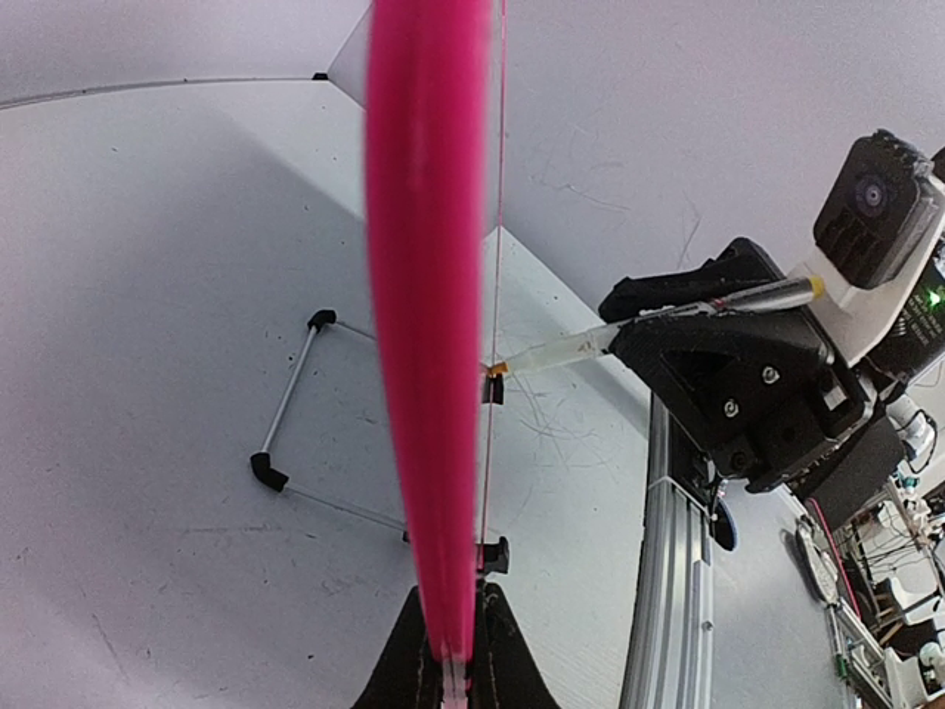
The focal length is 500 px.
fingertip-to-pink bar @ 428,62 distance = 9 centimetres
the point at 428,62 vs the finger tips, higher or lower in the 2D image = higher
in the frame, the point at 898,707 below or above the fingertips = below
